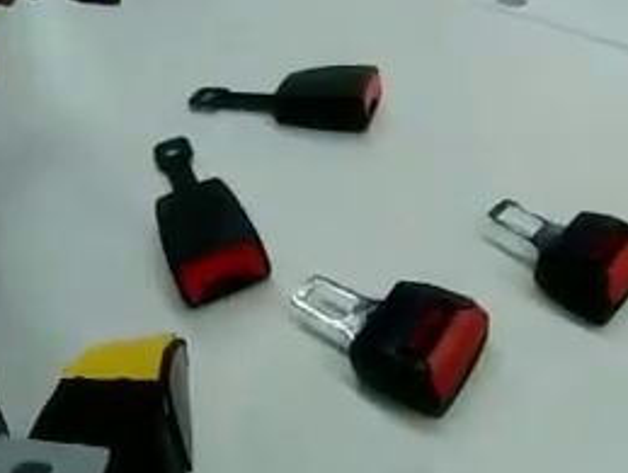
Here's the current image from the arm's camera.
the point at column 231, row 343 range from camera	26.2 centimeters
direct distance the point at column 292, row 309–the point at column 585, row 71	38.2 centimeters
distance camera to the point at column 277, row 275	29.3 centimeters
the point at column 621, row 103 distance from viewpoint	39.3 centimeters
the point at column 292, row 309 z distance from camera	27.5 centimeters
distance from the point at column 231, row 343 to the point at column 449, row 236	14.1 centimeters
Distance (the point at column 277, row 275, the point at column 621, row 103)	34.2 centimeters
